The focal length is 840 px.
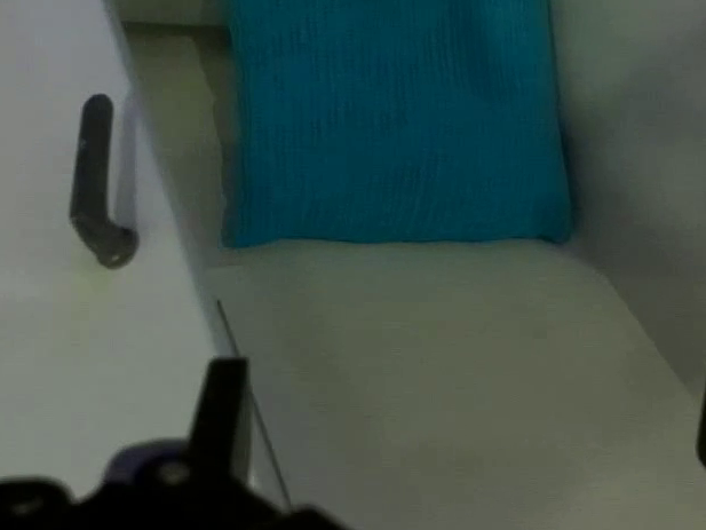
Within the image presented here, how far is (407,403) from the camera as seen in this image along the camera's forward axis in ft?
2.912

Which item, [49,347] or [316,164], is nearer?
[49,347]

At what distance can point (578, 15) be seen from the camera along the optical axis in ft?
3.818

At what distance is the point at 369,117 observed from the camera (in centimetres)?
98.9

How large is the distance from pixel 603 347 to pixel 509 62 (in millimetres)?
383

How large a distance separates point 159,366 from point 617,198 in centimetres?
96.0

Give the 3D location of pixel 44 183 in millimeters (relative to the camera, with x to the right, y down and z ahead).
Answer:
(-123, -32, 330)

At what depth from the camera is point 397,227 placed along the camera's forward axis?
1012 millimetres

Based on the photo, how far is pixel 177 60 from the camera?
1100 millimetres

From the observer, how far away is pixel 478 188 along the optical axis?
1.056 m

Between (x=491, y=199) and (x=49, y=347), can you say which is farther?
(x=491, y=199)

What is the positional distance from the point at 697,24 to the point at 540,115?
213 millimetres

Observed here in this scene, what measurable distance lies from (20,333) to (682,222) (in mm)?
912

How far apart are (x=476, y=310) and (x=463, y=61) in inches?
12.32

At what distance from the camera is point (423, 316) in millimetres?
973

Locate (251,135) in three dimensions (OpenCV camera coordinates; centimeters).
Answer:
(-11.8, -14.8, 96.4)

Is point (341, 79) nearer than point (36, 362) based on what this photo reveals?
No

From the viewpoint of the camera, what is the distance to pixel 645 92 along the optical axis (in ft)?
3.534

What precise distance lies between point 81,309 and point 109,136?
0.215ft

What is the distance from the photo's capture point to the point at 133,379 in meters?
0.275

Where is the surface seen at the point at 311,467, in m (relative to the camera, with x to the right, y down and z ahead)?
(-0.040, 0.195, 0.799)
